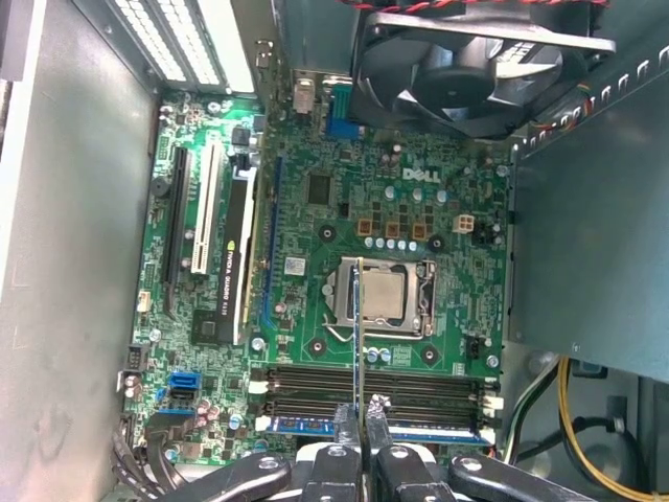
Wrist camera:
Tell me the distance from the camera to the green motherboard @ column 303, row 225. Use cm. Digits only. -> 28.0
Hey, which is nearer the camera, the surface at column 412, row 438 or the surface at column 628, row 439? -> surface at column 412, row 438
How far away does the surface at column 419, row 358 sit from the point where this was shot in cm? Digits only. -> 27.8
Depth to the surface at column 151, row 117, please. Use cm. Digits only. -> 27.3
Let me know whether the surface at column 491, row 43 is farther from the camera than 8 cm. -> Yes
